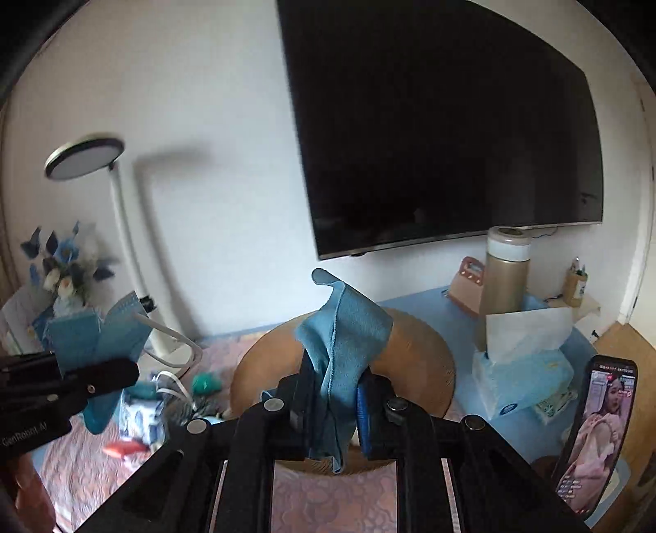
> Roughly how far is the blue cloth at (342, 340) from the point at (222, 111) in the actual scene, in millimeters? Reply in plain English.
Roughly 446 millimeters.
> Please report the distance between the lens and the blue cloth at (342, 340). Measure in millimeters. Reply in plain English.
The camera is 110 millimeters from the blue cloth at (342, 340).
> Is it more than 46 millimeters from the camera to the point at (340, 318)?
yep
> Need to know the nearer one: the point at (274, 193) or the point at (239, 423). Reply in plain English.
The point at (239, 423) is the nearer one.
